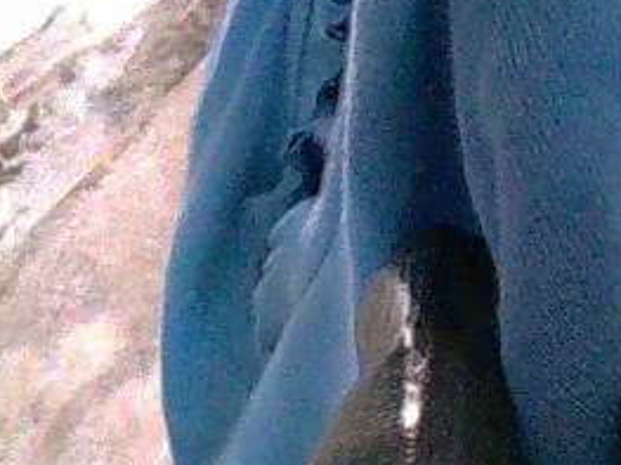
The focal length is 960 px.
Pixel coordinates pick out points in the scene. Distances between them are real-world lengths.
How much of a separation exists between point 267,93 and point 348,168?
113 millimetres

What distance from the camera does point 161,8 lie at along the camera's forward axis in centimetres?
108.3

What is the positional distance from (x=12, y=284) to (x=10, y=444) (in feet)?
0.492

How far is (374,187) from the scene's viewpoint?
90 millimetres

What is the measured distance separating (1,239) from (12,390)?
0.496ft

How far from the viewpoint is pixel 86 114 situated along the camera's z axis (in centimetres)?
99.9

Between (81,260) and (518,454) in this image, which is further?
(81,260)

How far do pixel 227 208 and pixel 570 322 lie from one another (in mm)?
158

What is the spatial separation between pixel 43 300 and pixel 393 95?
0.837 metres

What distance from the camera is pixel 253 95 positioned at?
206 mm

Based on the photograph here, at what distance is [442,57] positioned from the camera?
82mm

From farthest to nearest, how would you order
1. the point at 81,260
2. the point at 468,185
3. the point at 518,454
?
the point at 81,260, the point at 468,185, the point at 518,454

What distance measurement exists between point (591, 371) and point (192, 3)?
106.9cm

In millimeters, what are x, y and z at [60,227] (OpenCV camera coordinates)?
(-227, -5, 926)

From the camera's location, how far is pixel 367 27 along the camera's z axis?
0.085 metres

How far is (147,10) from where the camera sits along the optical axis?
108.0cm

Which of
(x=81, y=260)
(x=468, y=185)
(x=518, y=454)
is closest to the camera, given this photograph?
(x=518, y=454)

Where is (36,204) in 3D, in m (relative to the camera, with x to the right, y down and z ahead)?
(-0.252, -0.027, 0.939)

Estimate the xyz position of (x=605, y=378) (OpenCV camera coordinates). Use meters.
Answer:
(0.021, 0.010, 0.065)

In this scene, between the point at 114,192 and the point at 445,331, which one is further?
the point at 114,192

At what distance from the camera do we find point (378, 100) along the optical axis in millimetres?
86

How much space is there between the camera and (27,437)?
0.816m
